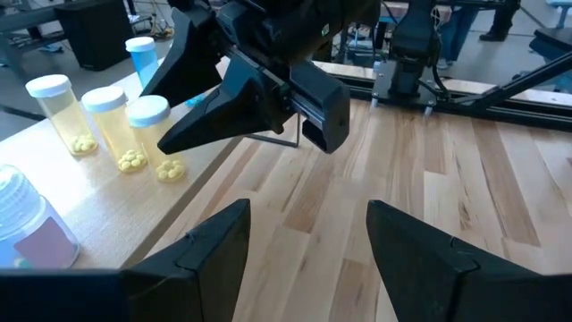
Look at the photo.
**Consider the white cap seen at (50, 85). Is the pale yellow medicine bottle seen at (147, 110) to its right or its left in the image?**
right

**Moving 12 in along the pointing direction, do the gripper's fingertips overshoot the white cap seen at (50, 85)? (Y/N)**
Y

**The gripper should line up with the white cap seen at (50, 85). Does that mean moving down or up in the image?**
up

